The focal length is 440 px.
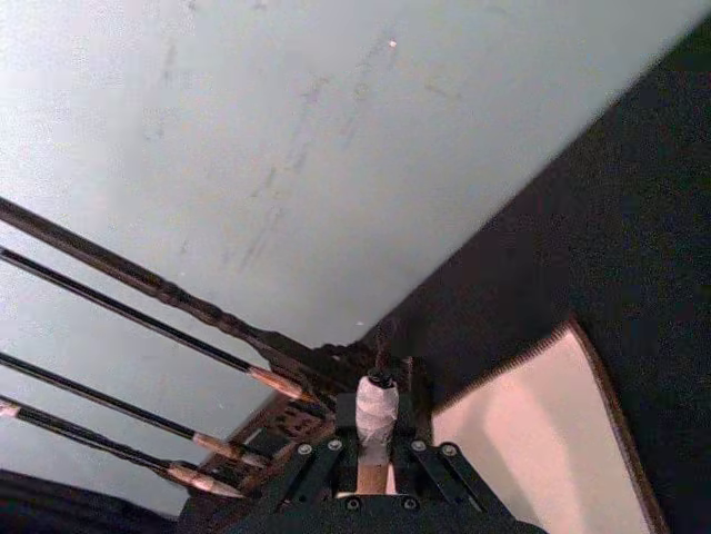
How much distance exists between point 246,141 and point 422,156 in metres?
0.147

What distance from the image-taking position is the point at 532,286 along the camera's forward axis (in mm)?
296

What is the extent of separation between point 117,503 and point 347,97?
40.30 inches

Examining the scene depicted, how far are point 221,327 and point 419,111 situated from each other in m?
0.215

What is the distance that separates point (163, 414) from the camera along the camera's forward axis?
27.24 inches

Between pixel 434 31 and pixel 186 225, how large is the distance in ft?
0.932

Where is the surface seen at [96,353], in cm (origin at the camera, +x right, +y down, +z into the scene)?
(-35.4, 11.8, 59.9)

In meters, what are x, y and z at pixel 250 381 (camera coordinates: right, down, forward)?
(-0.141, 0.156, 0.601)

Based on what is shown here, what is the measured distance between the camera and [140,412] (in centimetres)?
34.1

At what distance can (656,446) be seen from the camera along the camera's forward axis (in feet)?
0.600

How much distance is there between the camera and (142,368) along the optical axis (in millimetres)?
613

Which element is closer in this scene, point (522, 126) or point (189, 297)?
point (189, 297)

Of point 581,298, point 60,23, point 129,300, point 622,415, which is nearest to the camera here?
point 622,415

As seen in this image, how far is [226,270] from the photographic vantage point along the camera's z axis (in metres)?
0.466

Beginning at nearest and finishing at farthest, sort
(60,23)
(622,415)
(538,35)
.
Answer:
(622,415) → (538,35) → (60,23)

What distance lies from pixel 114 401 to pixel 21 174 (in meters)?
0.242

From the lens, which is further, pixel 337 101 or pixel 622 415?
pixel 337 101

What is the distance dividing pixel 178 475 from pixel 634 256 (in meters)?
0.408

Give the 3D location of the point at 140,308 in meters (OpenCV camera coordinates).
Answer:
(-0.257, 0.050, 0.526)

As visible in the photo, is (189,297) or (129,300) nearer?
(189,297)

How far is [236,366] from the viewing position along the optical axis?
27.9cm

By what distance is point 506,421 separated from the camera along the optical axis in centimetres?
25.5

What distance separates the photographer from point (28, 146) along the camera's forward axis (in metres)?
0.389
